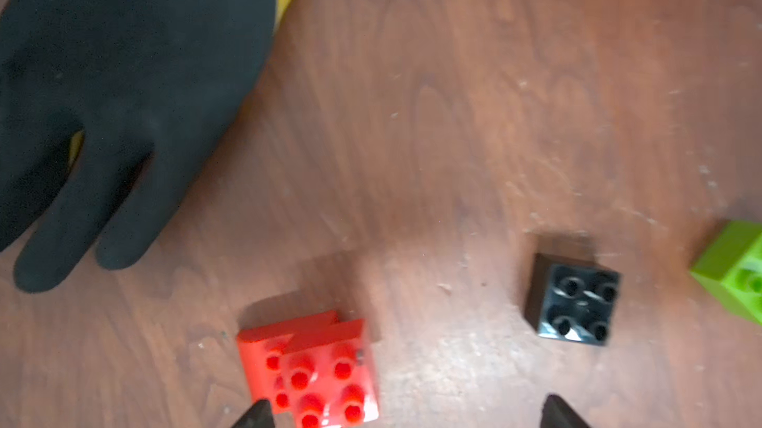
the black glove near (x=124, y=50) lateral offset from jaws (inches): left: 4.6
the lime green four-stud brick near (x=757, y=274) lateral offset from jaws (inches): right: 5.9
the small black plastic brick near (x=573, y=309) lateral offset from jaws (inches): right: 2.8
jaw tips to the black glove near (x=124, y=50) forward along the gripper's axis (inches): 3.7
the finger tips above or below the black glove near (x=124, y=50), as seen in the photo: below
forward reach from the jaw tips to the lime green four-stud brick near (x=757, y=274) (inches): 2.4
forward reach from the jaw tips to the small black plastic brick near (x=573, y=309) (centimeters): 5.6
